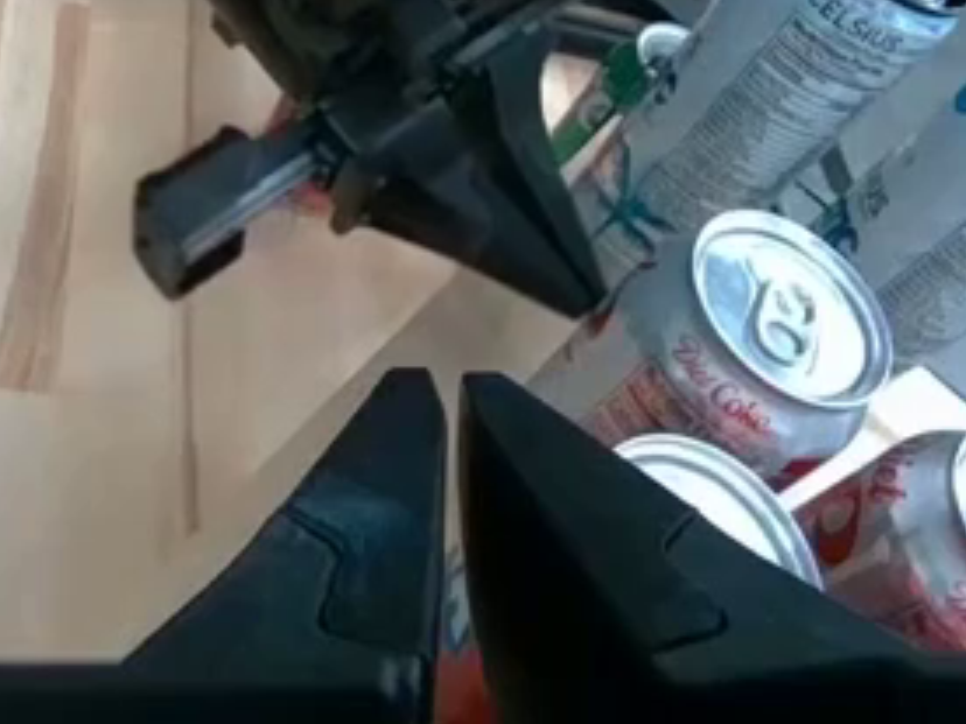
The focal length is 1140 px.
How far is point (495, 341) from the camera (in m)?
0.383
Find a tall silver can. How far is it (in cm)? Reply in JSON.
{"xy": [841, 1], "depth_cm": 30.5}
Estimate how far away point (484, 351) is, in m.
0.379
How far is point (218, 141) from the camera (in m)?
0.295
